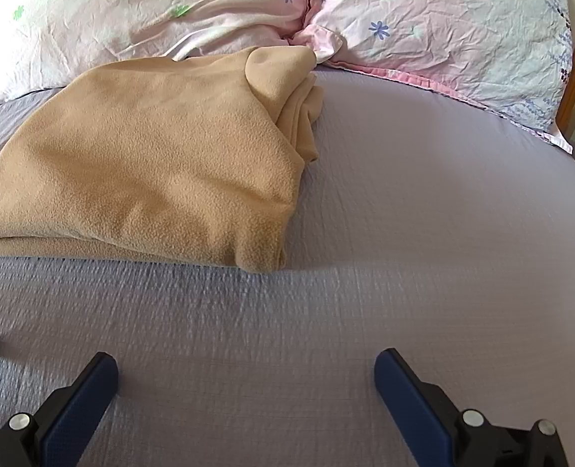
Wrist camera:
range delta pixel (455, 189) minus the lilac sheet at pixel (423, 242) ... 0.044 meters
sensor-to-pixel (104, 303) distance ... 0.120 meters
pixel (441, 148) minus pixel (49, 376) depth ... 0.156 meters
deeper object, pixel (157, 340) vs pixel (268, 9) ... pixel (268, 9)
